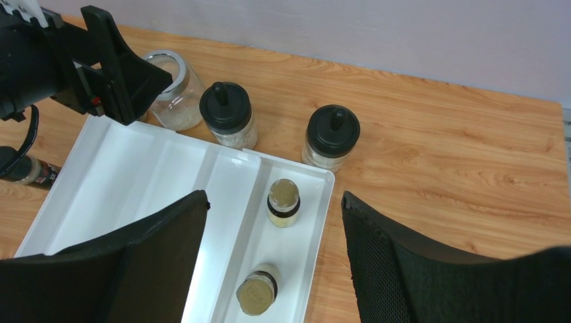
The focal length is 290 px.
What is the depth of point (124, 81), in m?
0.263
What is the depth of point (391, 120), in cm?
46.5
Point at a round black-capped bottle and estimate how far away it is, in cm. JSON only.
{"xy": [334, 128], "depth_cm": 33.3}
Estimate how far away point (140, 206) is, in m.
0.419
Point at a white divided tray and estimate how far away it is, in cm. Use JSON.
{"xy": [135, 166], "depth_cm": 43.8}
